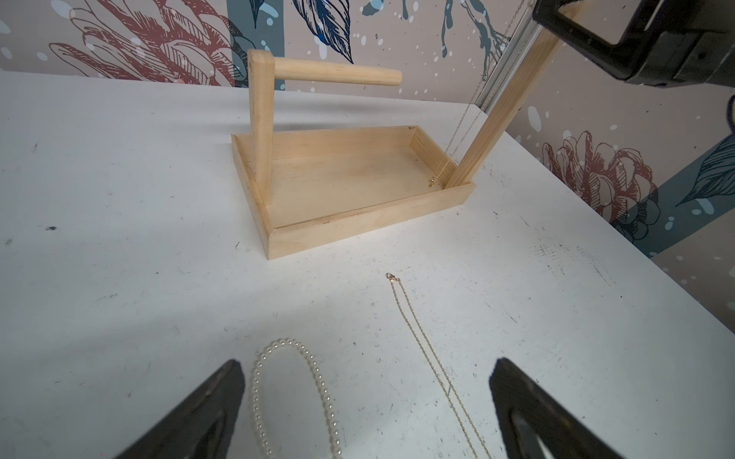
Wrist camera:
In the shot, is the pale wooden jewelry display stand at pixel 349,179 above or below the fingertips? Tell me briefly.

In the shot, the pale wooden jewelry display stand at pixel 349,179 is above the fingertips.

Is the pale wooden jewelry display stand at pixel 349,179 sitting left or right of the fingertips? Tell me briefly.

Looks like left.

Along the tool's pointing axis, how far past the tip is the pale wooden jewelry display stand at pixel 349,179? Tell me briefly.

0.292 metres.

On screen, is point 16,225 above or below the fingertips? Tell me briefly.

Point 16,225 appears above the fingertips in the camera image.

